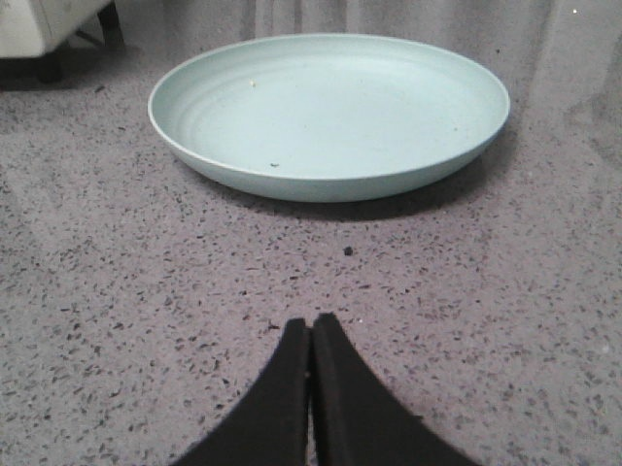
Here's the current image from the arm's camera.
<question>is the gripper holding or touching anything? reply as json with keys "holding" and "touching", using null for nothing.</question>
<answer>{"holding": null, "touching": null}</answer>
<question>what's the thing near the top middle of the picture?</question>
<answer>a pale blue-green oval plate</answer>
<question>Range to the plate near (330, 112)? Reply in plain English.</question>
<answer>The depth of the plate near (330, 112) is 30.4 centimetres.</answer>
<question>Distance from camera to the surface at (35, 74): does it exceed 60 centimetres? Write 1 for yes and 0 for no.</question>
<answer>0</answer>
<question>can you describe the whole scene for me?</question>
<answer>a shallow, pale blue-green oval dish sits on a speckled, pinkish-grey stone-like surface. dark gripper fingers poke in from the bottom of the picture, and part of something whitish with dark parts below it shows in the top left corner.</answer>
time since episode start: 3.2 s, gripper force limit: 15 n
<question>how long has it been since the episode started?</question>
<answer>3.2 s</answer>
